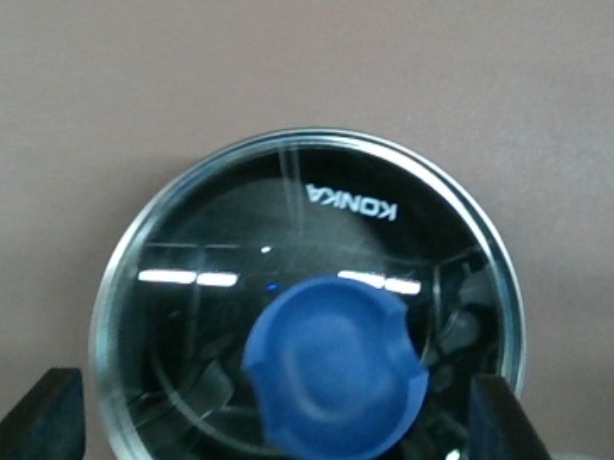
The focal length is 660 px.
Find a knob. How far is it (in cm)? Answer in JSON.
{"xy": [333, 369], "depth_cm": 21.4}
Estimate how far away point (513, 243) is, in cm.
36.1
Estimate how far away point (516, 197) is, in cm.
36.3
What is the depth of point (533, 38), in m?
0.372
